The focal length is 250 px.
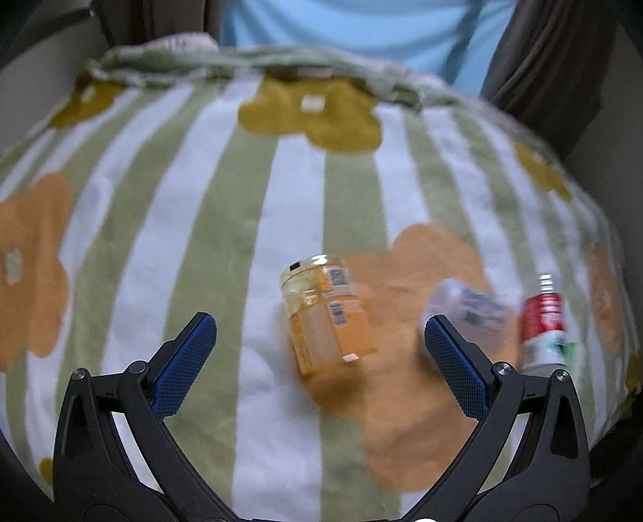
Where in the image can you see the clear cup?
(323,312)

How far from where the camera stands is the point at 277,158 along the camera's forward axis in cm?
30.0

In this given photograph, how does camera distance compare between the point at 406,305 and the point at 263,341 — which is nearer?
the point at 263,341

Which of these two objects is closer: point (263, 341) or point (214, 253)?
point (263, 341)

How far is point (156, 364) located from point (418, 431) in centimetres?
19.9

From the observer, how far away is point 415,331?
20.7 centimetres

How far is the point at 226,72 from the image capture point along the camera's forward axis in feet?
1.318

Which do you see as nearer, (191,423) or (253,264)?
(191,423)

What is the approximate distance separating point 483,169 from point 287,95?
38.1 centimetres

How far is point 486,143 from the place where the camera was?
1.342 feet

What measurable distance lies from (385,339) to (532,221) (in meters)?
0.363

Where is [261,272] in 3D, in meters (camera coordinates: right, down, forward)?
(-0.054, 0.015, 0.221)

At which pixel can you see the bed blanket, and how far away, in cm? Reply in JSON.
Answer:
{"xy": [249, 200], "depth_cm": 26.0}

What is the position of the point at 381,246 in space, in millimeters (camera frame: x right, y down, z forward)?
(62, -9, 253)

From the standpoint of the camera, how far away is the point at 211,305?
0.649 feet

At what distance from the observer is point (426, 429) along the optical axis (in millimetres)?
160

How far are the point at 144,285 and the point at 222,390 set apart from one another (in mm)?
127

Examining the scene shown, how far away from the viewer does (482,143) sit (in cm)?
40.6

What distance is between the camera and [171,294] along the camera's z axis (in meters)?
0.196
